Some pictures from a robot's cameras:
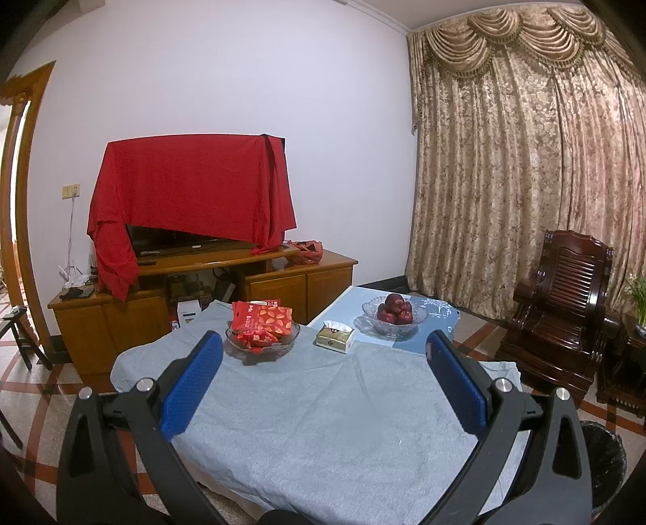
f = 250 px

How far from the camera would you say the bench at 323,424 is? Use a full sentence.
The camera's distance to the bench at 323,424 comes out to 52.0 centimetres.
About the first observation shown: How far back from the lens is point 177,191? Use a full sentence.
The estimated depth of point 177,191 from the camera is 116.4 centimetres.
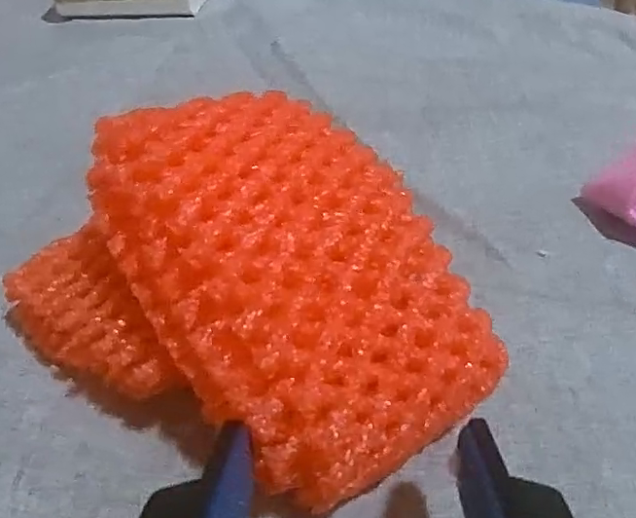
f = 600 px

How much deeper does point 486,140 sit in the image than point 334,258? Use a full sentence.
The depth of point 486,140 exceeds that of point 334,258 by 13.2 centimetres.
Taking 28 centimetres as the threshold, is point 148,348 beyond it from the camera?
No.
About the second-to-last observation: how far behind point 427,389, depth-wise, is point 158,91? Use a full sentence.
The depth of point 158,91 exceeds that of point 427,389 by 44.9 centimetres.
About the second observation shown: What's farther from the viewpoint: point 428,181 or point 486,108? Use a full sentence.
Comparing point 486,108 and point 428,181, the more distant object is point 486,108.
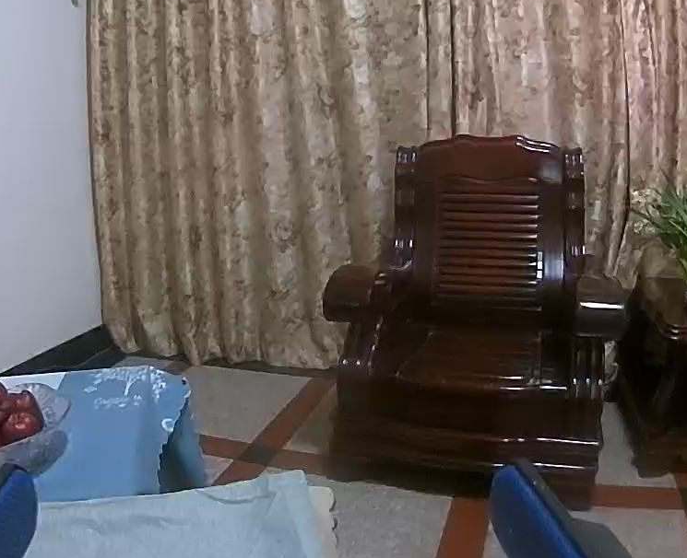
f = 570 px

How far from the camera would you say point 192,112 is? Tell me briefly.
Along the camera's viewing axis, point 192,112 is 247.7 centimetres out.
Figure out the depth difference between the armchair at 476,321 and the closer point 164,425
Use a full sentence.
The armchair at 476,321 sits deeper in the scene than point 164,425, by 83.3 centimetres.
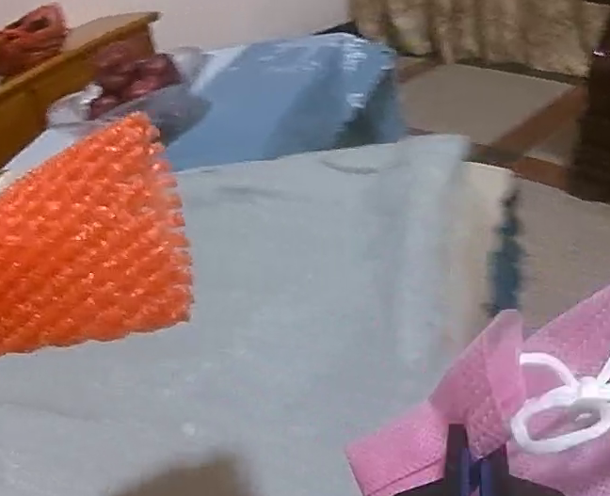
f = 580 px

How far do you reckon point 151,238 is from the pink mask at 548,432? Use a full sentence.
The real-world distance between point 151,238 and the pink mask at 548,432 is approximately 13.1 centimetres.
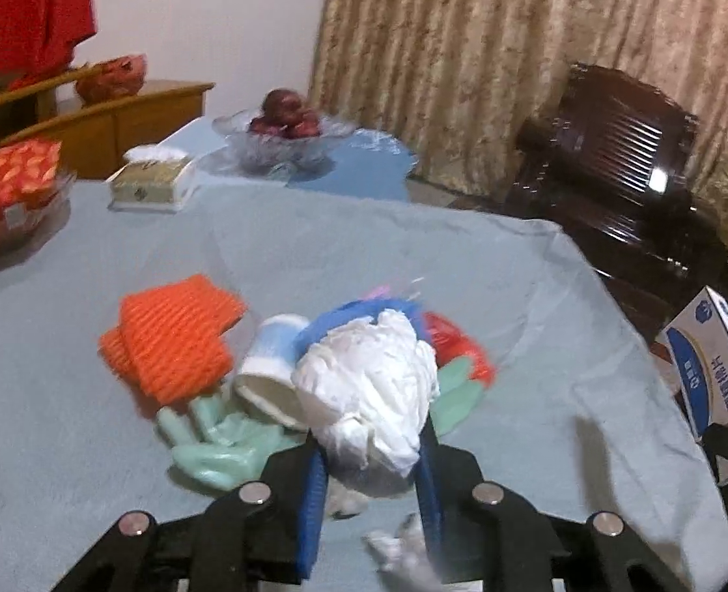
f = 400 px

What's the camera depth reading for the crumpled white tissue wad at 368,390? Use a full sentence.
The camera is separated from the crumpled white tissue wad at 368,390 by 10.4 centimetres.
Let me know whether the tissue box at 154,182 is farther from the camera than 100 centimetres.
No.
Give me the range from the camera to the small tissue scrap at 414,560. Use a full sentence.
The picture puts the small tissue scrap at 414,560 at a depth of 18.8 centimetres.
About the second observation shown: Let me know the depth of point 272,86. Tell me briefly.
The camera's distance to point 272,86 comes out to 30.7 centimetres.
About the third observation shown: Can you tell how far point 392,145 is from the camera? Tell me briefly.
Along the camera's viewing axis, point 392,145 is 224.7 centimetres out.
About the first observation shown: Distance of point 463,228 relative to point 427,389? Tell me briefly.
The distance from point 427,389 to point 463,228 is 214.3 centimetres.
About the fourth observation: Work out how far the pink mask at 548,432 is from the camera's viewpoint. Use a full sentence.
The camera sees the pink mask at 548,432 at a depth of 10.3 centimetres.
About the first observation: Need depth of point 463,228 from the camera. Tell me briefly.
Point 463,228 is at a depth of 228.1 centimetres.
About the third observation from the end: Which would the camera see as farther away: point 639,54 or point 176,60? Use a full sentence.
Of the pair point 639,54 and point 176,60, the one farther out is point 176,60.
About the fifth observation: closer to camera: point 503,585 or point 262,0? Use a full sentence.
In the depth comparison of point 503,585 and point 262,0, the closer one is point 503,585.
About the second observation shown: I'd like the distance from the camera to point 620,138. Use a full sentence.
Seen from the camera, point 620,138 lies at a depth of 28.1 centimetres.
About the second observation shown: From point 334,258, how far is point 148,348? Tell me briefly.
The estimated distance from point 148,348 to point 334,258 is 5.2 centimetres.
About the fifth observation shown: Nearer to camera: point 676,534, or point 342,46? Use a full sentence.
The nearer to the camera, of point 676,534 and point 342,46, is point 676,534.
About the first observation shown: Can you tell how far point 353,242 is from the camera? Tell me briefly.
Point 353,242 appears at a camera distance of 237.8 centimetres.
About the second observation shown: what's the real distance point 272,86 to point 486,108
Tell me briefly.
The distance separating point 272,86 and point 486,108 is roughly 11.2 centimetres.
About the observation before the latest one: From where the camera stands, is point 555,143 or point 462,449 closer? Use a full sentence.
Between point 555,143 and point 462,449, the one closer to the camera is point 462,449.
